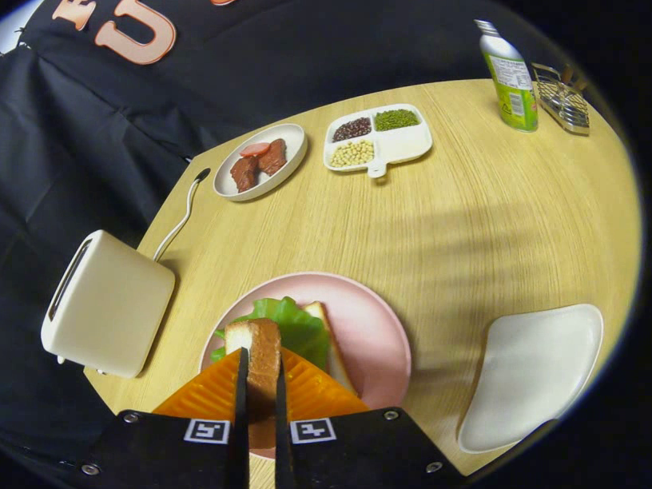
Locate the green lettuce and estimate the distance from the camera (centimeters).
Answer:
[299, 327], 21.2 centimeters

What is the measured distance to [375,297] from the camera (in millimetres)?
194

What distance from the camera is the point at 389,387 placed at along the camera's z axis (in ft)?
0.536

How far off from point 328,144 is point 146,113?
837 millimetres

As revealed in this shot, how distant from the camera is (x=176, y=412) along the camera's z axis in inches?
2.52

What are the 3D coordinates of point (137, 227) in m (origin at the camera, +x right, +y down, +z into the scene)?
(-0.733, -0.082, 0.840)

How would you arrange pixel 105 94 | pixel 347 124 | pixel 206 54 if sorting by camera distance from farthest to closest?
1. pixel 105 94
2. pixel 206 54
3. pixel 347 124

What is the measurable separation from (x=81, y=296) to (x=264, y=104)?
0.709 m

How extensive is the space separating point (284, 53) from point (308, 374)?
26.86 inches

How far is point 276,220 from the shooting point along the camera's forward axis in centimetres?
35.8

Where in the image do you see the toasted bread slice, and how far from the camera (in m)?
(264,347), 0.116 m

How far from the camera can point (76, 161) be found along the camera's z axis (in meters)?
0.584

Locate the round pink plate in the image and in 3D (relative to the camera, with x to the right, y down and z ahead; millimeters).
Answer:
(375, 331), at (42, 79, 197)

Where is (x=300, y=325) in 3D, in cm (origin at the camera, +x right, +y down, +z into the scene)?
(-2.0, 7.9, 21.3)

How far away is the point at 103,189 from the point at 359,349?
3.430 feet

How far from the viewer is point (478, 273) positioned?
20.3 centimetres

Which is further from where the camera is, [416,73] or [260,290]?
[416,73]

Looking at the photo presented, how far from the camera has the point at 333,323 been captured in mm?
222

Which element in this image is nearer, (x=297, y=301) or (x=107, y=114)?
(x=297, y=301)

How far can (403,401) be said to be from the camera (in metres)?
0.166
